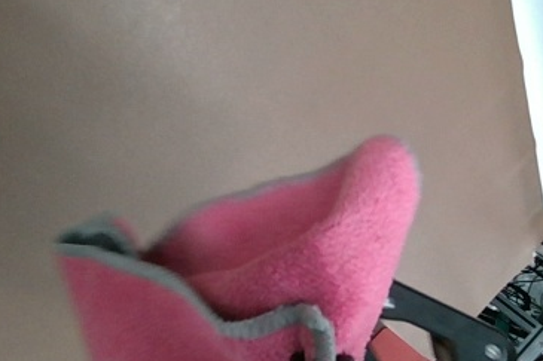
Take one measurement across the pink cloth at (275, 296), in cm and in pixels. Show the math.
Real size ≈ 9.9 cm
Edge pixels: (90, 351), (398, 260)
Size in the image = √((398 - 90)² + (351 - 260)²) = 321 px
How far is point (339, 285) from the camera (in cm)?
15.3
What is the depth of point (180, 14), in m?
0.46
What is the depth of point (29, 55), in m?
0.40
